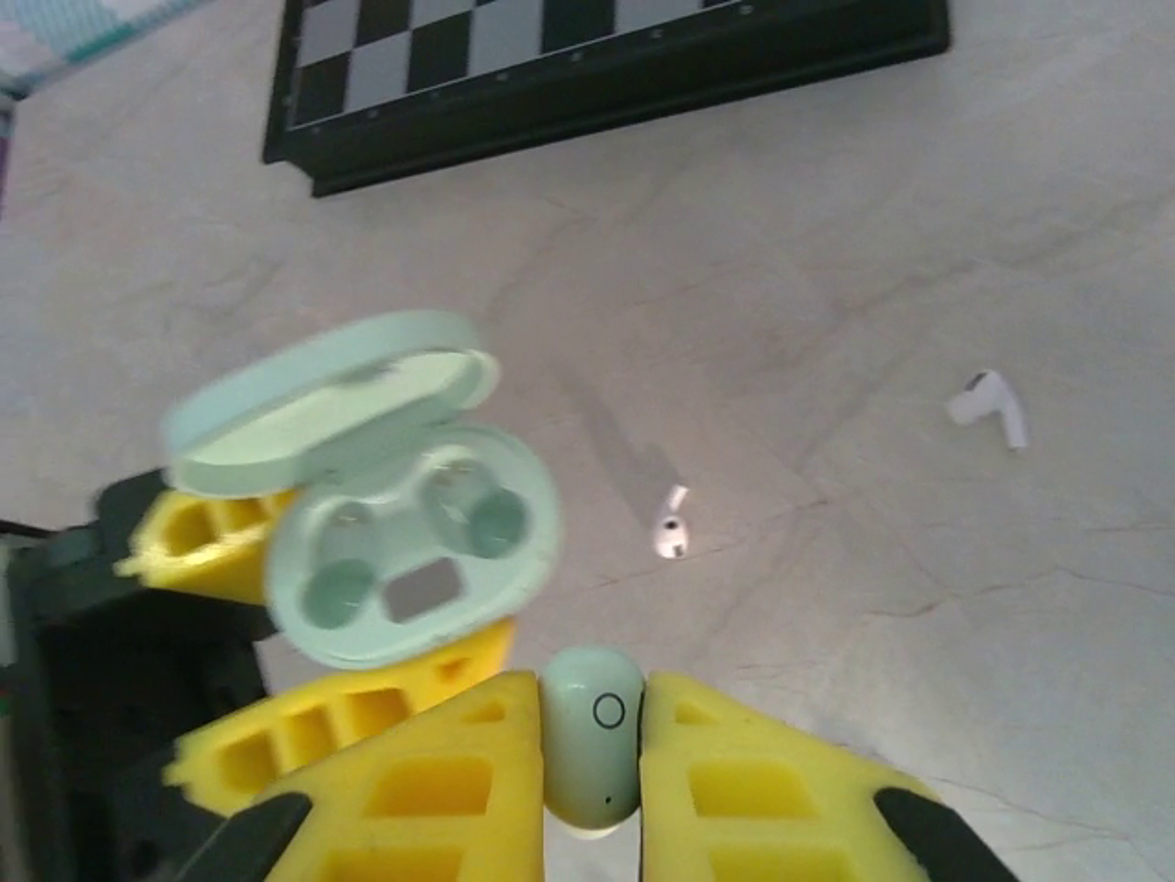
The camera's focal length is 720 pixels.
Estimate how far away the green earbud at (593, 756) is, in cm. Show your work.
True size ~ 2.1 cm
Edges: (593, 647), (593, 835)
Apparent size = 835 - 647 = 188 px
Distance from the camera = focal length * true size / apparent size = 720 * 2.1 / 188 = 8.0 cm
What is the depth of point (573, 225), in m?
0.37
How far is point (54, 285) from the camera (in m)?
0.55
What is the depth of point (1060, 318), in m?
0.27
